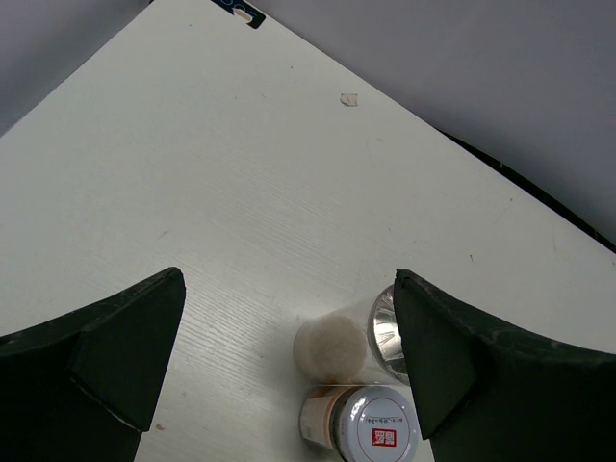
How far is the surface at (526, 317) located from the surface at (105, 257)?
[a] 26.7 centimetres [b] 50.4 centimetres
b
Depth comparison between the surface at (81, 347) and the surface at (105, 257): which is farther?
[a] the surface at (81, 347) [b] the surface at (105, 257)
b
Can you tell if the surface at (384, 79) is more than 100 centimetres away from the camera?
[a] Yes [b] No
b
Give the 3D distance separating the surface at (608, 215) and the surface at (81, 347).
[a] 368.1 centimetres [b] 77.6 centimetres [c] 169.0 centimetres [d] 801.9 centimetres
b
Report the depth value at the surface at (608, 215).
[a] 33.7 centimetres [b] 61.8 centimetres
b
